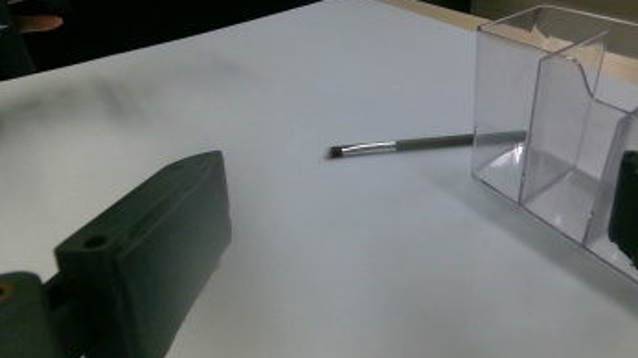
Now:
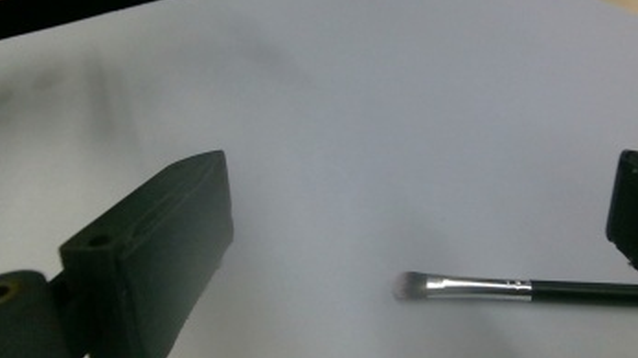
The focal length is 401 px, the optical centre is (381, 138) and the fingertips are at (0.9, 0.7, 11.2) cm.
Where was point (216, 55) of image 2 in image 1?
[200, 76]
